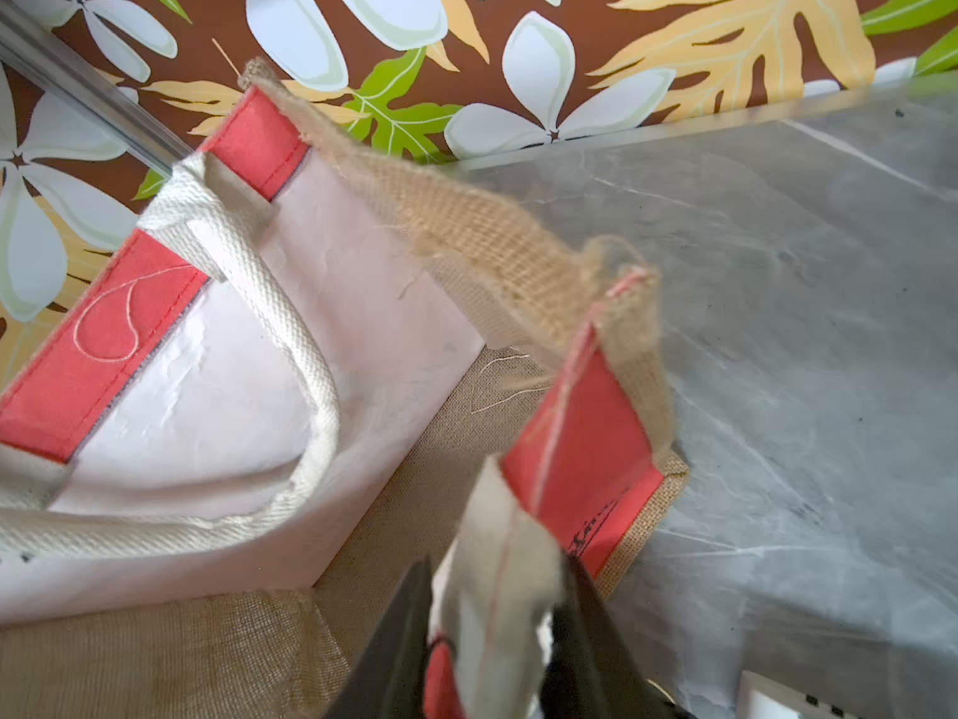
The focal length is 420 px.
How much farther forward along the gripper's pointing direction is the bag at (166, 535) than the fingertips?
about 67 mm
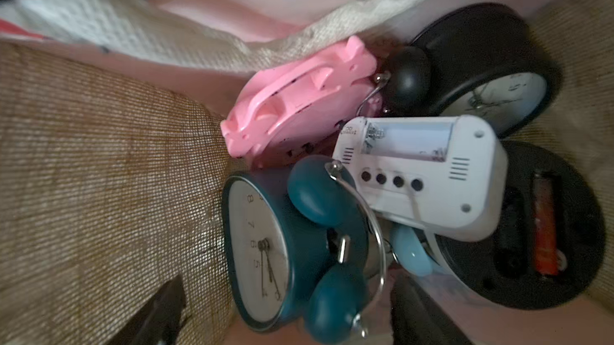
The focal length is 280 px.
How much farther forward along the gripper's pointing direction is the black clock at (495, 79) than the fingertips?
about 90 mm
